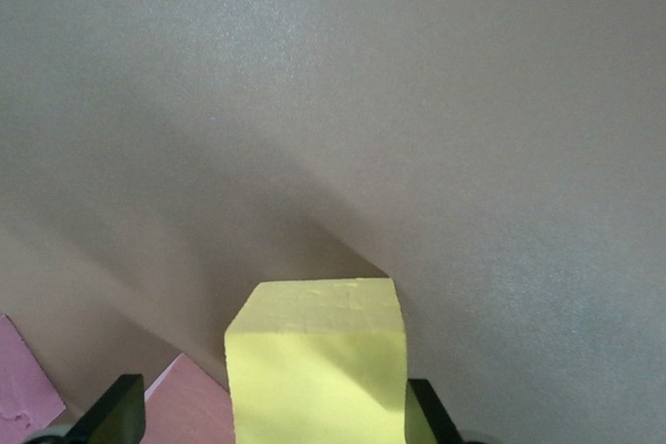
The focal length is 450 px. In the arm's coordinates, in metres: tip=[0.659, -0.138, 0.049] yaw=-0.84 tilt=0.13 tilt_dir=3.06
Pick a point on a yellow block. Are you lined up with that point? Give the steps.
Yellow block: pixel (318, 380)
Going straight down, the gripper lands at: (275, 401)
Error right in the picture: about 0.016 m
Error up in the picture: about 0.012 m
Picture right, in the arm's axes = (cos(yaw), sin(yaw)) = (cos(-0.84), sin(-0.84)) = (0.667, -0.745)
Picture up, in the arm's axes = (-sin(yaw), cos(yaw)) = (0.745, 0.667)
Move = error right * picture right + error up * picture up = 0.016 * (0.667, -0.745) + 0.012 * (0.745, 0.667) = (0.020, -0.004) m
Goal = tip + move = (0.659, -0.138) + (0.020, -0.004) = (0.679, -0.142) m
Distance to move = sqrt(0.020^2 + (-0.004)^2) = 0.02040 m
Lined up (within 0.02 m)? 0.02040 >= 0.02, so no
